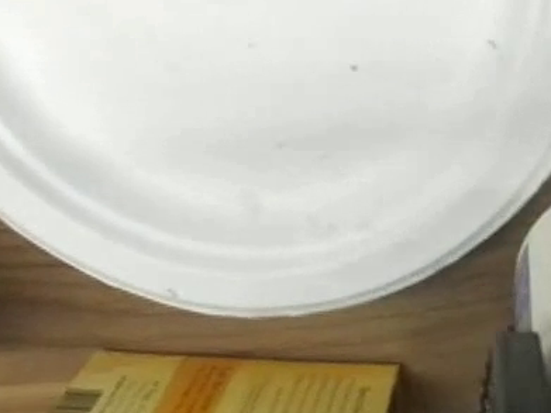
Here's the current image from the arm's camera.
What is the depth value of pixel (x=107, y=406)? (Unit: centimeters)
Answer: It's 35.3 centimeters away.
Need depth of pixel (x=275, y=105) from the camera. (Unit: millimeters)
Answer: Approximately 330 millimeters.
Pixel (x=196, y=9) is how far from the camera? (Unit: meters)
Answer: I'd say 0.324 meters.
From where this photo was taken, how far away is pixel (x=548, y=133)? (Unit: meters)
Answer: Pixel (x=548, y=133) sits about 0.289 meters away.
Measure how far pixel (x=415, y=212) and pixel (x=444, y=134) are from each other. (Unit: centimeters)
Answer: Roughly 2.6 centimeters in a straight line.
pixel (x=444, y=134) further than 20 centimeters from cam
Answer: yes
